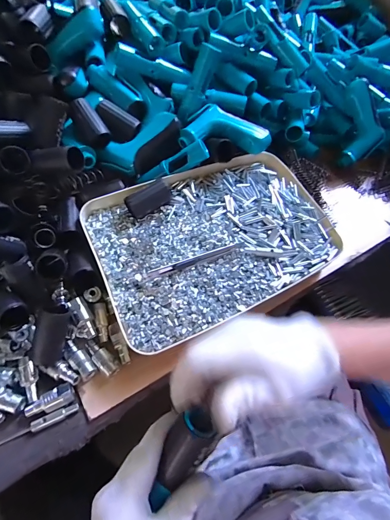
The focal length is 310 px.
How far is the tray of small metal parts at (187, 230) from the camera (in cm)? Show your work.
Edge pixels: (104, 285), (318, 205)
Actual size ≈ 32.1 cm
Apparent size = √((318 − 104)² + (285 − 205)²) = 228 px
Distance = focal length × actual size ÷ apparent size = 310 × 32.1 ÷ 228 = 43.6 cm
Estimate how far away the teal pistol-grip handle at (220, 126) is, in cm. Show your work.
Edge pixels: (180, 131), (271, 139)
Actual size ≈ 14.1 cm
Apparent size = √((271 − 180)² + (139 − 131)²) = 91 px
Distance = focal length × actual size ÷ apparent size = 310 × 14.1 ÷ 91 = 48.0 cm
